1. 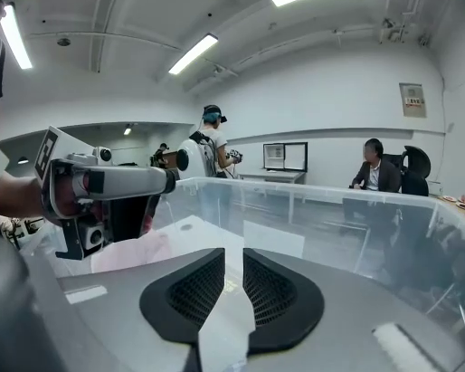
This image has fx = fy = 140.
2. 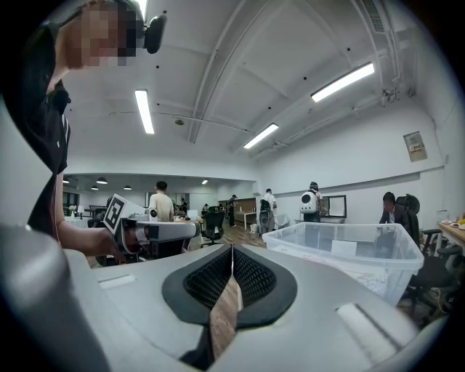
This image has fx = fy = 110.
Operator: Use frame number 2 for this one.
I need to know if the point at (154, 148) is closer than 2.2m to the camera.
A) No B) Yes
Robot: A)
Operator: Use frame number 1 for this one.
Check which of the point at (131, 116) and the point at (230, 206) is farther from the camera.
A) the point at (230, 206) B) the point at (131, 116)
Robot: B)
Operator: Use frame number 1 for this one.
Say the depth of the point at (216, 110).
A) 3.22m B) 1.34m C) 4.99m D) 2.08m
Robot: B)
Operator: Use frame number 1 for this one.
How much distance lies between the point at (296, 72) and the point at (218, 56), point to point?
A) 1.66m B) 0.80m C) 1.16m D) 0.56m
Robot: A)
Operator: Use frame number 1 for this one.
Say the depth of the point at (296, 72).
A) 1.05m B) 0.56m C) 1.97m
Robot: C)
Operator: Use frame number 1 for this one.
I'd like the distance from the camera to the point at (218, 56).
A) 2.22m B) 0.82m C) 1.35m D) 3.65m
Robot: A)
